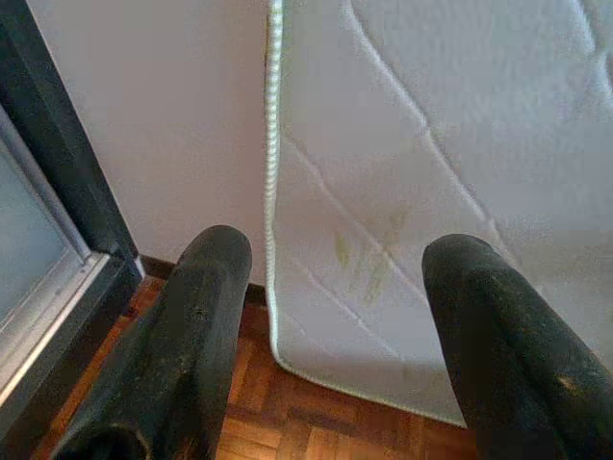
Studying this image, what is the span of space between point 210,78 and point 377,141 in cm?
23.0

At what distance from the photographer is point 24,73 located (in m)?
0.453

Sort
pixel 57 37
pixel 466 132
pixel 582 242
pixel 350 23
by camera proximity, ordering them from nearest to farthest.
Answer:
pixel 350 23, pixel 466 132, pixel 582 242, pixel 57 37

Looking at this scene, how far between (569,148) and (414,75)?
0.368ft

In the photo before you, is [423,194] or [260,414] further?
[260,414]

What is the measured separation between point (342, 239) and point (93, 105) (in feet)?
1.246

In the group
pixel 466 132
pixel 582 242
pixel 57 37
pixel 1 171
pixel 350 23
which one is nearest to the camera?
pixel 350 23

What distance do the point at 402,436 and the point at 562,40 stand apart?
672 millimetres

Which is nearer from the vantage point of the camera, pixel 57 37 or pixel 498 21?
pixel 498 21

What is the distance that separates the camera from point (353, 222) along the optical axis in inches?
14.42

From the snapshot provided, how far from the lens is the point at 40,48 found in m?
0.453

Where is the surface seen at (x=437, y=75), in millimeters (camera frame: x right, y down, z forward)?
(80, -94, 238)

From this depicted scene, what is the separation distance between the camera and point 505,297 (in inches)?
2.73

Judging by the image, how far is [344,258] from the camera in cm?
41.3

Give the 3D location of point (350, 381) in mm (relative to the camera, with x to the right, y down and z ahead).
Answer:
(77, 261, 674)

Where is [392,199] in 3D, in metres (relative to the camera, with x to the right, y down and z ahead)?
(0.072, -0.025, 0.329)

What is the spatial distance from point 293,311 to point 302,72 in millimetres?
351

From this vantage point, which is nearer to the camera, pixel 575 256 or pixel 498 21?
pixel 498 21

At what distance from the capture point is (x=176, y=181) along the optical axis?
59.2 centimetres

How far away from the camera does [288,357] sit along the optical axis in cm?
67.2

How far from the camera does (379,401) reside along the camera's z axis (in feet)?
2.338

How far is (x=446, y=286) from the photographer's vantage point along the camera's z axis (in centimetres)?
8.9

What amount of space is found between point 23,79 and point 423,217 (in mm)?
480
